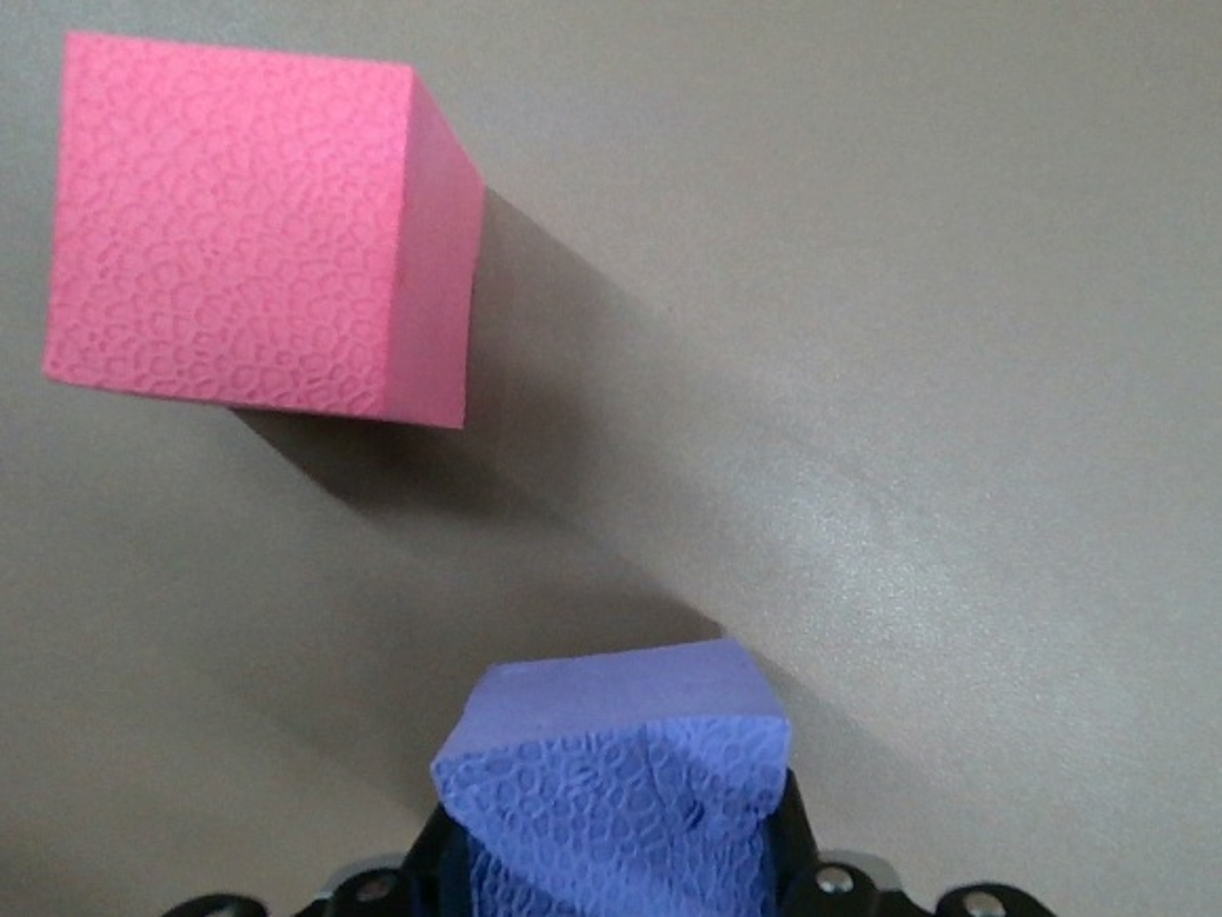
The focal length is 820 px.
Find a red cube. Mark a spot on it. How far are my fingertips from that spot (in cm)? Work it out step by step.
Where the fingertips would meet: pixel (624, 806), depth ≈ 16.4 cm
Red cube: pixel (234, 235), depth ≈ 13.8 cm
Ahead = object depth − fingertip depth = 13.8 − 16.4 = -2.6 cm
Right of the fingertips ≈ -6.5 cm
Down from the fingertips ≈ -10.6 cm
Straight-line distance = √(ahead² + right² + down²) = √((-2.6)² + (-6.5)² + (-10.6)²) = 12.7 cm
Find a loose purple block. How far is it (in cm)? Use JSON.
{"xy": [612, 812], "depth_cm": 13.0}
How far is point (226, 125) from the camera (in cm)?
13.7
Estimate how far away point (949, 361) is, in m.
0.20
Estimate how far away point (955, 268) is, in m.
0.20
